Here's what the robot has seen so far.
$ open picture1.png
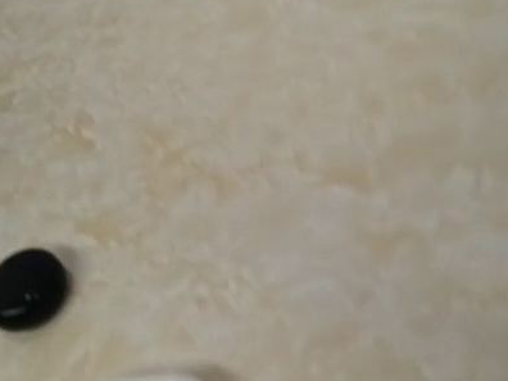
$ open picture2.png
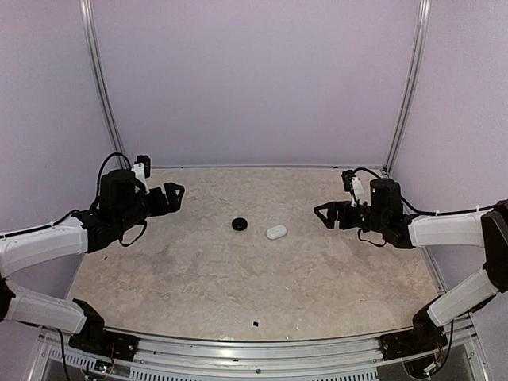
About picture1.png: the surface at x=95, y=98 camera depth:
45.5 centimeters
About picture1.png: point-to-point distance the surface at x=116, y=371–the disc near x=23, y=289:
7.1 centimeters
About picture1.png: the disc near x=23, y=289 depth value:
32.7 centimeters
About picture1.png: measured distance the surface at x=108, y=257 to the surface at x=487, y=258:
19.6 centimeters
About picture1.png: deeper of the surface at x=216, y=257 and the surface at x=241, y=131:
the surface at x=241, y=131
